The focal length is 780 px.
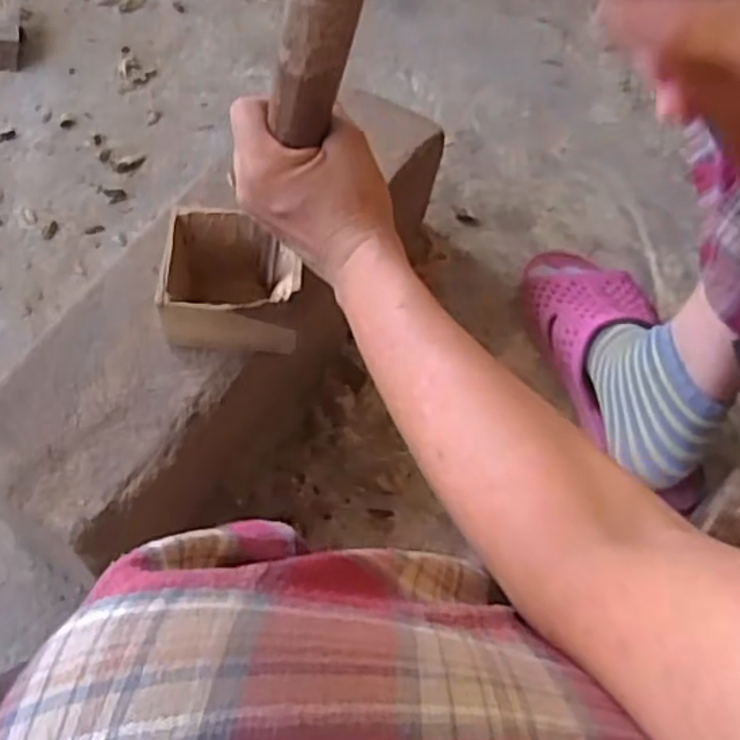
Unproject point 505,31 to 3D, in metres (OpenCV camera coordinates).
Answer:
(0.162, -0.424, 0.983)

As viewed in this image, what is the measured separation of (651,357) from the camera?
2.090ft

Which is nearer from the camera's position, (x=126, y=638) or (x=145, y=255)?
(x=126, y=638)

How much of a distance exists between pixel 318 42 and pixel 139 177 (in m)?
0.510

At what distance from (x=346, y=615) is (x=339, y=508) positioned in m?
0.465

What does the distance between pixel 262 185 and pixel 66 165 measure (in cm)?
50.1

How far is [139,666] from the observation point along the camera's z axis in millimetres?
172

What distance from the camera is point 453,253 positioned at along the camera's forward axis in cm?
80.9

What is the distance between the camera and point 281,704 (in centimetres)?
17.3

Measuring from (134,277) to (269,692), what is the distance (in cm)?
45.4

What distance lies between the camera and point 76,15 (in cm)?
94.6

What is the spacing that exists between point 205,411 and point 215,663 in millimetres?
383

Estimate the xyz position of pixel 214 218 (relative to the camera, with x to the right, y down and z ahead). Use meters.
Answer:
(-0.114, -0.110, 0.544)

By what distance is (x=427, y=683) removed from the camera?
0.656ft

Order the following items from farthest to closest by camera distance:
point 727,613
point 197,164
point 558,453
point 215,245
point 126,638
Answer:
point 197,164 → point 215,245 → point 558,453 → point 727,613 → point 126,638

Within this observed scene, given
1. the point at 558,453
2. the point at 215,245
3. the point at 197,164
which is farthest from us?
the point at 197,164

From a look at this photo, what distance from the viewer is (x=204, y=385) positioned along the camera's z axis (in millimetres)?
549

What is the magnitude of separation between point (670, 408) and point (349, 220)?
0.325 meters

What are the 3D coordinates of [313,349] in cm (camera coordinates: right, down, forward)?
(-5.3, -2.0, 67.9)

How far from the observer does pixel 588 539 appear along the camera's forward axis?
28.7cm

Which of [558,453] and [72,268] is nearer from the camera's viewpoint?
[558,453]

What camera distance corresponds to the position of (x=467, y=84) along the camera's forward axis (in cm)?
93.2
